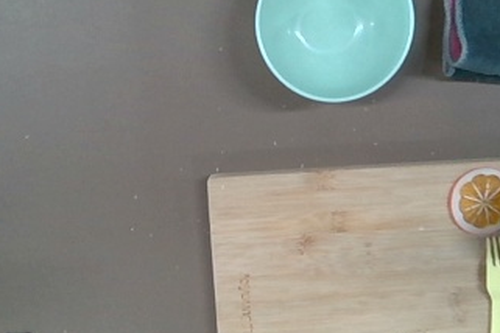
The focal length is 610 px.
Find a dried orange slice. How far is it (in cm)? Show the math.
Location: (483, 192)
Opposite edges: (466, 231), (493, 168)
Apparent size = √((493 − 466)² + (231 − 168)²) = 69 px
Physical size ≈ 5.8 cm
Distance = focal length × physical size / apparent size = 610 × 5.8 / 69 = 51.3 cm
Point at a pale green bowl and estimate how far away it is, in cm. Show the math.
Location: (335, 7)
Opposite edges: (256, 21), (413, 21)
Apparent size = 413 − 256 = 157 px
Physical size ≈ 11.8 cm
Distance = focal length × physical size / apparent size = 610 × 11.8 / 157 = 45.8 cm
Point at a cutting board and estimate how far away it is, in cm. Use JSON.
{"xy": [338, 262], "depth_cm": 52.0}
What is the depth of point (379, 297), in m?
0.525
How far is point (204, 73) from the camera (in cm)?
51.2
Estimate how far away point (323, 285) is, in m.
0.523
